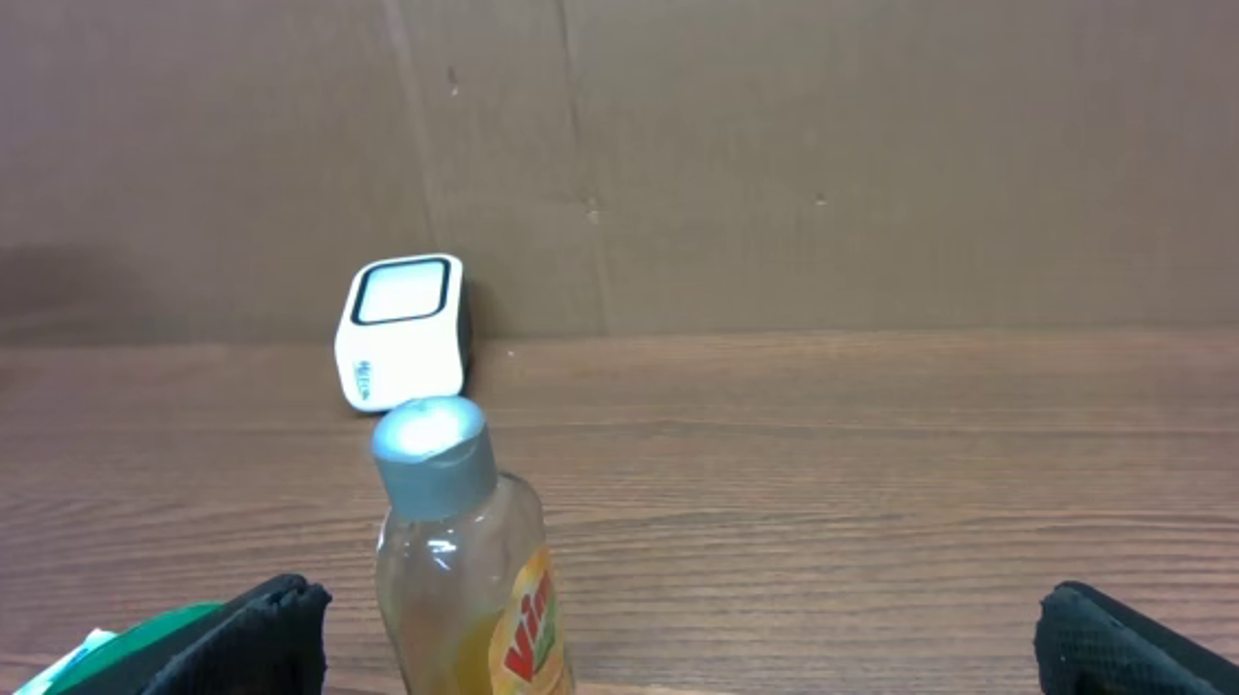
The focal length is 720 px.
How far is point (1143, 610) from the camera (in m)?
0.33
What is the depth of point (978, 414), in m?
0.49
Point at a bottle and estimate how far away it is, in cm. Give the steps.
Position in the image: (467, 597)
Endpoints: (379, 605), (548, 565)
Apparent size = √((548 − 379)² + (605 − 565)²) = 174 px
Real size ≈ 4.9 cm
Depth = focal length × real size ÷ apparent size = 720 × 4.9 ÷ 174 = 20.3 cm
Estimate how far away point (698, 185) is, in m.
0.59
